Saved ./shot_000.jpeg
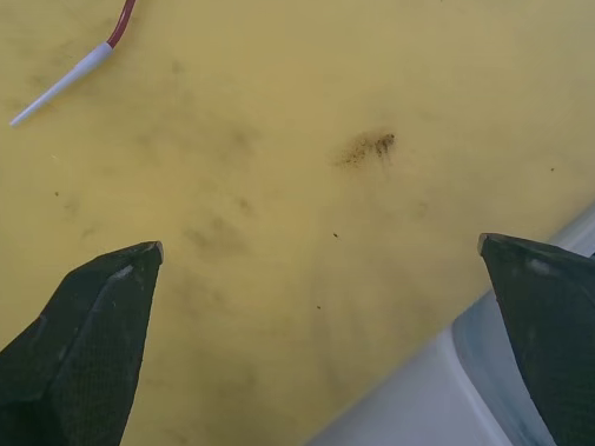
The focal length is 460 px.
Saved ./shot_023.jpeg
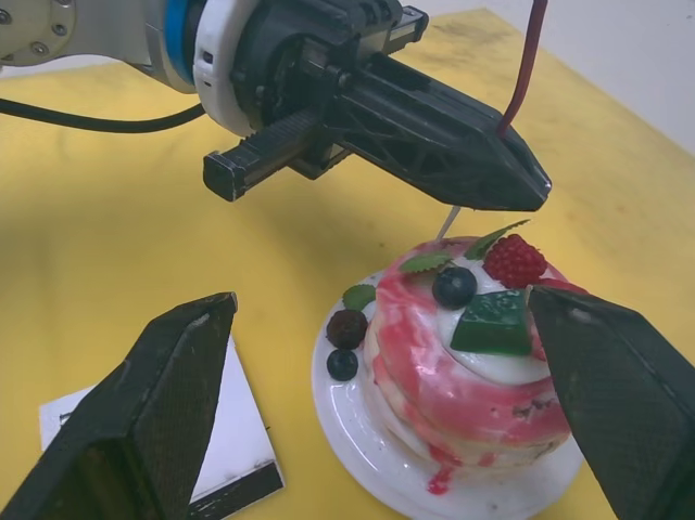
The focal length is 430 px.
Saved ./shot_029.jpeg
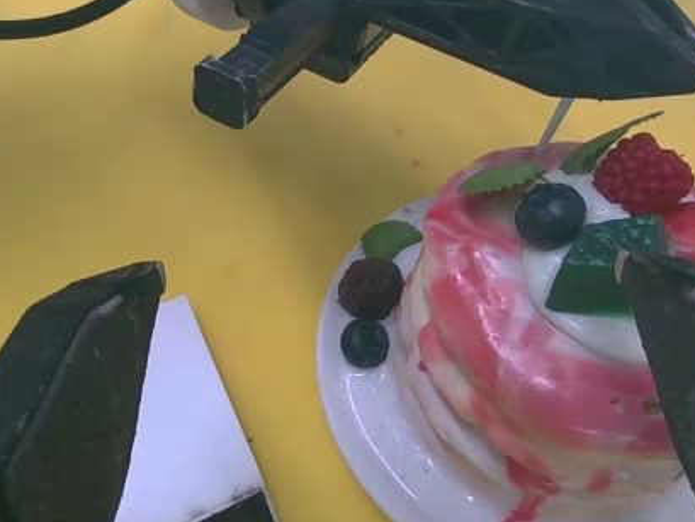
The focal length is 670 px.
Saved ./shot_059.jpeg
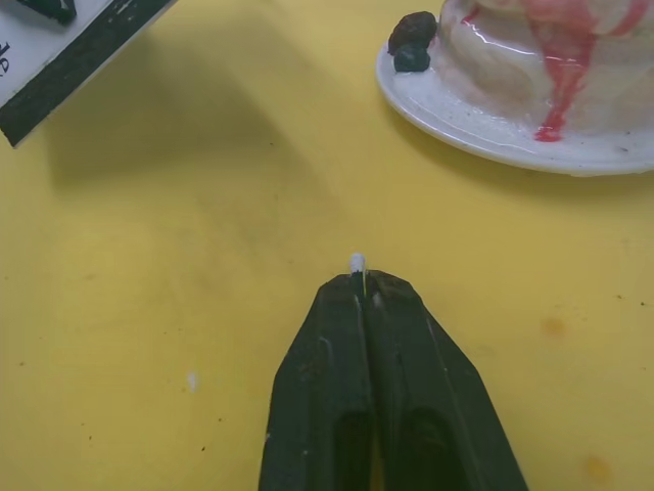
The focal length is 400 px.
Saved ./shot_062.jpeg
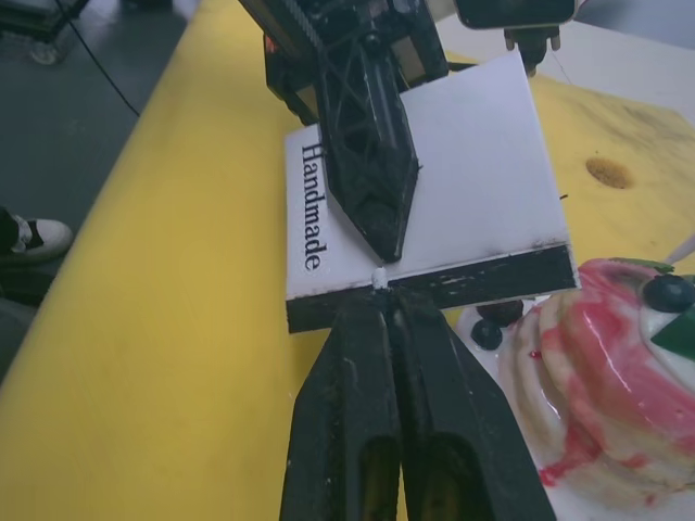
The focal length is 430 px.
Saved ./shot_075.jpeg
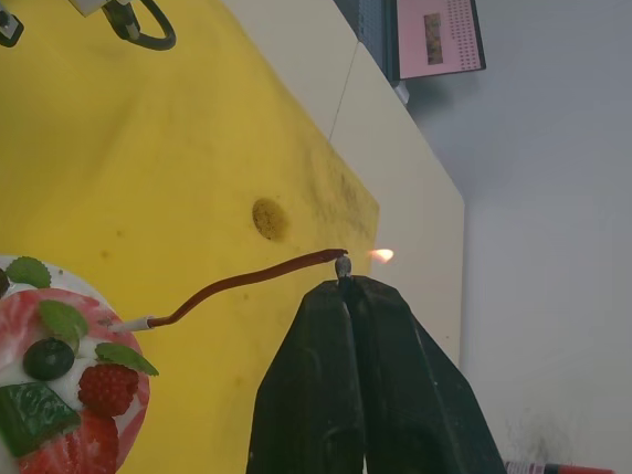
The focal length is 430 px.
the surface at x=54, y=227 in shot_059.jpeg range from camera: 12.2cm.
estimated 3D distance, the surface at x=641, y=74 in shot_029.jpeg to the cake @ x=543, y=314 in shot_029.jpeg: 5.5cm.
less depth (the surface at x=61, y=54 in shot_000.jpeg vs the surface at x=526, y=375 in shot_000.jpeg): The surface at x=526, y=375 in shot_000.jpeg.
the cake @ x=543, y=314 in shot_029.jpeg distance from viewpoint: 13.9cm.
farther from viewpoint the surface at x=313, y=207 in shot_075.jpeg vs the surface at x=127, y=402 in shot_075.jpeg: The surface at x=313, y=207 in shot_075.jpeg.
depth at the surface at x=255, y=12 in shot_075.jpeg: 44.9cm.
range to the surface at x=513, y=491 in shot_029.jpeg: 16.7cm.
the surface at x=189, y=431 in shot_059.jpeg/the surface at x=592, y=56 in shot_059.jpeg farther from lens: The surface at x=592, y=56 in shot_059.jpeg.
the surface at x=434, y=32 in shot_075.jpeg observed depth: 118.3cm.
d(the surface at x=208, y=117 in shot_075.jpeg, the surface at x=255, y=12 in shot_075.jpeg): 17.1cm.
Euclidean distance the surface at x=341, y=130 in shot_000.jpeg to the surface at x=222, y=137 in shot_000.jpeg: 4.6cm.
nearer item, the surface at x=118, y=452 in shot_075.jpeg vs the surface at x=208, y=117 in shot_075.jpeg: The surface at x=118, y=452 in shot_075.jpeg.
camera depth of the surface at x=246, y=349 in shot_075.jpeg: 32.3cm.
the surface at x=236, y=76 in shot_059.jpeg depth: 17.9cm.
